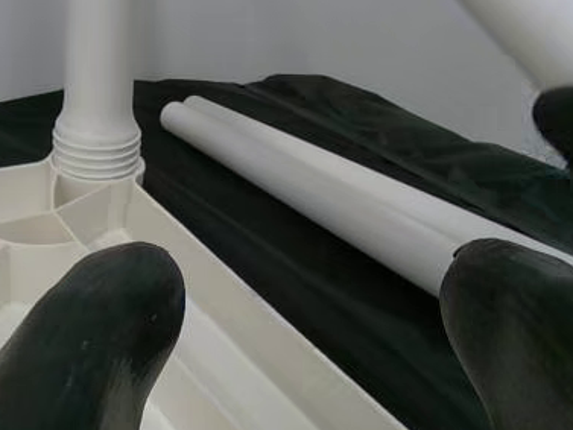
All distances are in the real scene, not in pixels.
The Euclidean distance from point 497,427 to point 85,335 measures 56 mm.
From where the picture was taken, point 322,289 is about 370 mm away.
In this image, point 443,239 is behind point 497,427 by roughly 267 mm.
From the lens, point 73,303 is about 74 mm away.
